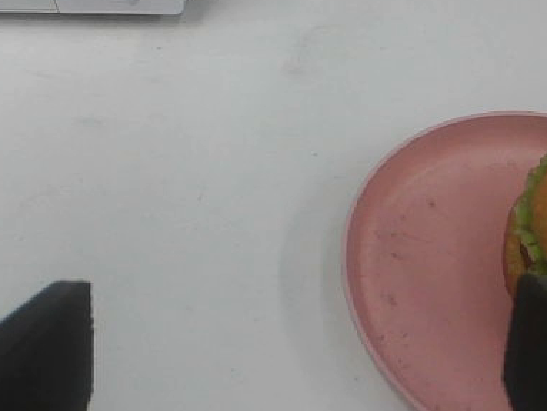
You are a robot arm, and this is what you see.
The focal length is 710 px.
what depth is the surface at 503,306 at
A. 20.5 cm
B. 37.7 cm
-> B.
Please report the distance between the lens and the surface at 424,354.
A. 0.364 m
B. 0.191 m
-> A.
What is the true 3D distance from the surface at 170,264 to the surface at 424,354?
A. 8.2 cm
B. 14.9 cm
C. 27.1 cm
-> B.
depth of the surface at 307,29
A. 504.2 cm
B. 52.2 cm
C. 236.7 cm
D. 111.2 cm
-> B.
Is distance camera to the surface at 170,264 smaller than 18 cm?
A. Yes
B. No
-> B.
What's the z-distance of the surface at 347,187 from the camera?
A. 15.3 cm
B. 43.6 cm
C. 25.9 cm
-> B.
